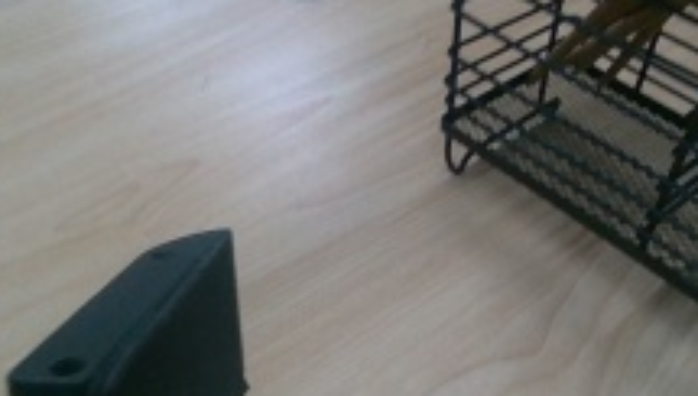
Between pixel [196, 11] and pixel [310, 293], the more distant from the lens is pixel [196, 11].
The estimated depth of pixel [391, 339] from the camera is 24.5 cm.
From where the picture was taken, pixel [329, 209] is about 29.3 cm away.
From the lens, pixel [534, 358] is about 23.7 cm away.
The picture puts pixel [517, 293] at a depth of 25.9 cm.
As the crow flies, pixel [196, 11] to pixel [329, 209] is 17.4 cm.
